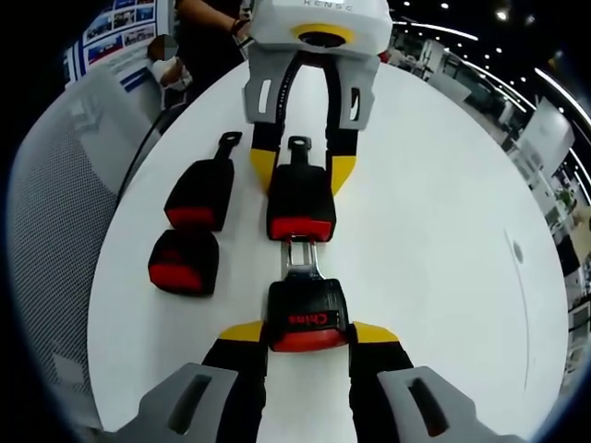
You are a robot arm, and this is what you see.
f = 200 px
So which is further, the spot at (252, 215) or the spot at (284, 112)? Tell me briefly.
The spot at (252, 215) is the farther one.
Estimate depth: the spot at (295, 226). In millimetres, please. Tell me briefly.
Depth: 147mm.
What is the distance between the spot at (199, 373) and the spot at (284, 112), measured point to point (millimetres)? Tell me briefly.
It comes to 172mm.
